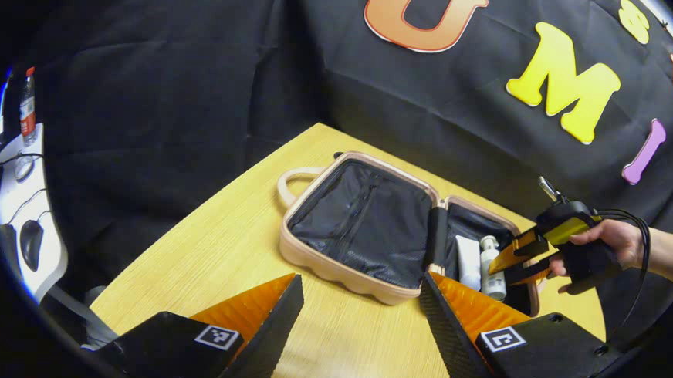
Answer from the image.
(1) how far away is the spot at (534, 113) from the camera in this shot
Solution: About 45.7 centimeters
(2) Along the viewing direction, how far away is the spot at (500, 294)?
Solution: About 30.3 centimeters
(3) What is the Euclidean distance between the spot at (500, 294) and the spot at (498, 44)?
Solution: About 63.7 centimeters
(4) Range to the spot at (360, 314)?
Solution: About 27.9 centimeters
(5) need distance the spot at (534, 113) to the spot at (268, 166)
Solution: About 67.1 centimeters
